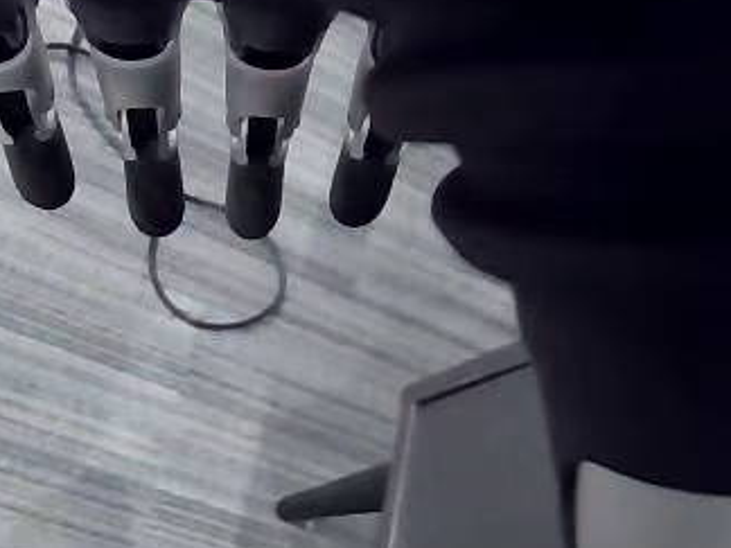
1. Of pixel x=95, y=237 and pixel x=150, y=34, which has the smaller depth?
That's pixel x=150, y=34.
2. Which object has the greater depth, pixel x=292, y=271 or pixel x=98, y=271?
Probably pixel x=292, y=271.
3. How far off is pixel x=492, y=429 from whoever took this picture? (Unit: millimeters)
Looks like 374mm.
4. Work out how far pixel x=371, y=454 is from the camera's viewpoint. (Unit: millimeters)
Approximately 687mm.
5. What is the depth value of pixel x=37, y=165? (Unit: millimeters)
Estimated at 151mm.
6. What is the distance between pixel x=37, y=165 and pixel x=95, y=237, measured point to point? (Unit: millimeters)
Just about 490mm.
